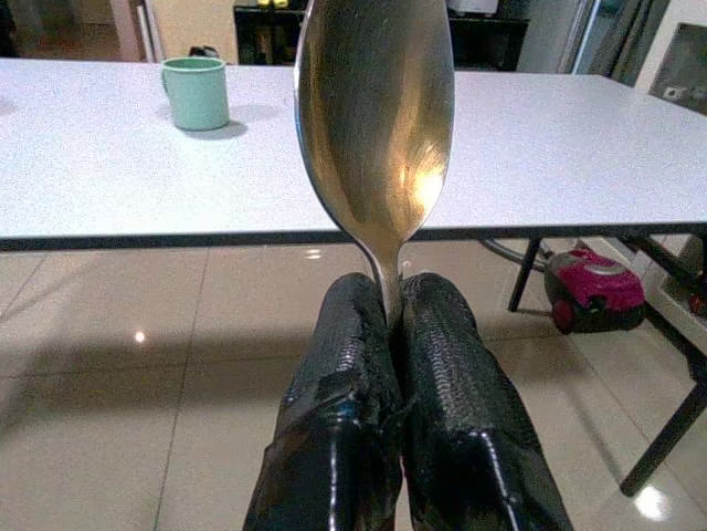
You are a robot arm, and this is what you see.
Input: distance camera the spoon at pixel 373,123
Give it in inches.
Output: 4.2 in
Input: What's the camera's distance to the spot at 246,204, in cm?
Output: 42.1 cm
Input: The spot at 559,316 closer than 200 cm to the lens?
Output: yep
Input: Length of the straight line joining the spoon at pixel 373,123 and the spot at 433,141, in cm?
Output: 2.0 cm
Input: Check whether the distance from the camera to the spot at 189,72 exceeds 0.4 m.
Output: yep
